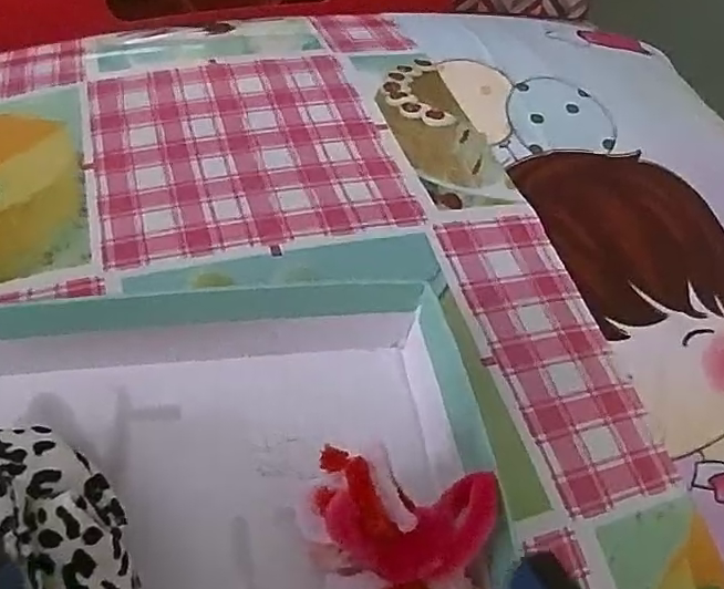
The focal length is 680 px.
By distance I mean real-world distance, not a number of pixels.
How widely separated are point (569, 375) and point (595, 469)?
3.6 centimetres

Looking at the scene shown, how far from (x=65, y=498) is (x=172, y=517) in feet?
0.140

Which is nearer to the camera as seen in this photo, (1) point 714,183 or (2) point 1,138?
(2) point 1,138

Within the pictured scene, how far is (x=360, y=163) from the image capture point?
280 millimetres

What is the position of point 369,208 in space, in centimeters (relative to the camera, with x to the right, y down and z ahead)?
(0.3, -3.3, 26.3)

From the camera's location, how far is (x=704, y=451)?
0.209 meters

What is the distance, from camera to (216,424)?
0.193m

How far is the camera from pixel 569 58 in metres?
0.364

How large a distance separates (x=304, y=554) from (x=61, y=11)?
1.183 ft

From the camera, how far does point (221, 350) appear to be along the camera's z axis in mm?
205

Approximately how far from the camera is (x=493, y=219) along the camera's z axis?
27.0 centimetres

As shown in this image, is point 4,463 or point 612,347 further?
point 612,347

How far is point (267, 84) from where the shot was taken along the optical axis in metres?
0.307

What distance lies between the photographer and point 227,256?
237mm

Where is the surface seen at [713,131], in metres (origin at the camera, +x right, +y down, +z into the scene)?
(0.198, -0.094, 0.338)

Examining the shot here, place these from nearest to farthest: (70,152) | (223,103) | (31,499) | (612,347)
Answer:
(31,499) → (612,347) → (70,152) → (223,103)

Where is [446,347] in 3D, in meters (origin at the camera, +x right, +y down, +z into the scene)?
(0.024, 0.015, 0.194)

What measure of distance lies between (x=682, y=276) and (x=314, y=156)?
0.523 feet

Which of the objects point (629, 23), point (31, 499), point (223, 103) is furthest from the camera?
point (629, 23)

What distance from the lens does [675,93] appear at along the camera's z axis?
0.361 metres

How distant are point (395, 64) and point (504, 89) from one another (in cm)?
5.6

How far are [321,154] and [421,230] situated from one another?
56 mm

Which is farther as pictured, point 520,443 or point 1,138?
point 1,138
